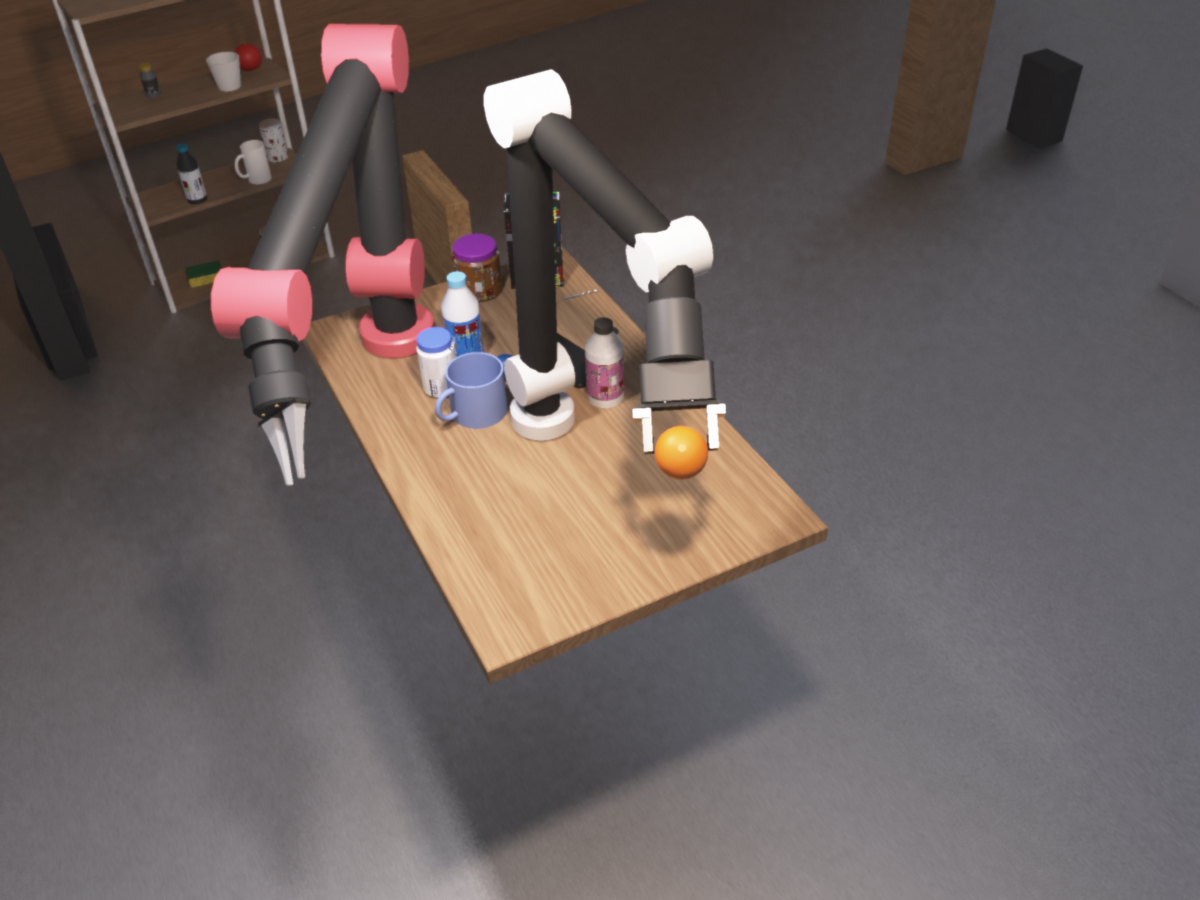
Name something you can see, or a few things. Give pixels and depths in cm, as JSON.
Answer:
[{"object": "mug", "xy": [478, 399], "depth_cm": 174.8}, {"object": "bottle", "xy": [604, 365], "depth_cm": 176.0}]

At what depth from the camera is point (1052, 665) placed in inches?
94.26

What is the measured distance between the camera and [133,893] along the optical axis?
6.775 feet

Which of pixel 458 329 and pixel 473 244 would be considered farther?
pixel 473 244

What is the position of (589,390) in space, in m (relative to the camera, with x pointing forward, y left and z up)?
(1.811, 0.017, 0.097)

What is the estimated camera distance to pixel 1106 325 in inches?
129.76

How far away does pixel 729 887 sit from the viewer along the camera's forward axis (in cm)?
204.5

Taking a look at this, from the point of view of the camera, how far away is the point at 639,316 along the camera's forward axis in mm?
3389

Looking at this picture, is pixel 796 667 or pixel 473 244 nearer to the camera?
pixel 473 244

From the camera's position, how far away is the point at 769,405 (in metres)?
3.062

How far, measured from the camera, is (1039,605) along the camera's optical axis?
2517mm

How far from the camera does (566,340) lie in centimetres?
194.5

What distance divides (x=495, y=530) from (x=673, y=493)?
27.1 cm

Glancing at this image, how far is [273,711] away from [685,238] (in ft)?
4.864

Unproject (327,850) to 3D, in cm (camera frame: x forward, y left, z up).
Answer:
(211.9, 51.7, -76.0)

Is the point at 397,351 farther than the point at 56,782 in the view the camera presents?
No

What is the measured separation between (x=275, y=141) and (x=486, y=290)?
177.3 cm

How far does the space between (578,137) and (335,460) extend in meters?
1.728
